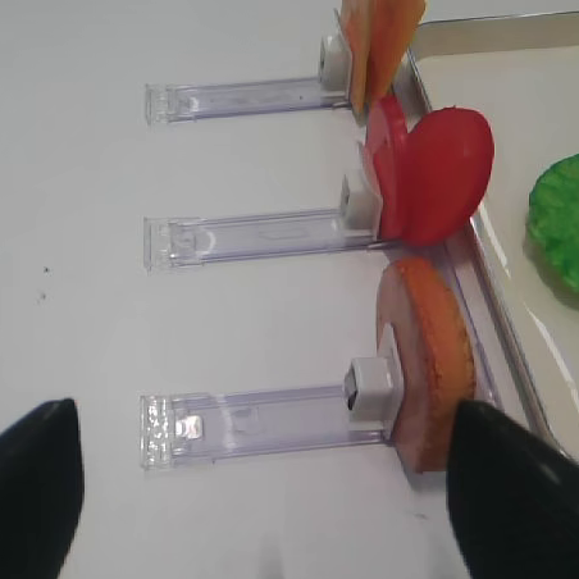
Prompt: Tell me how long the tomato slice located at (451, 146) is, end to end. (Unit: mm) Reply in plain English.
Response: Roughly 74 mm at its longest.

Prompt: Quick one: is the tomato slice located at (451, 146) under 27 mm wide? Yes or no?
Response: No

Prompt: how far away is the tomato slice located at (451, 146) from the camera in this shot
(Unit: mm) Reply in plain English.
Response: Roughly 327 mm.

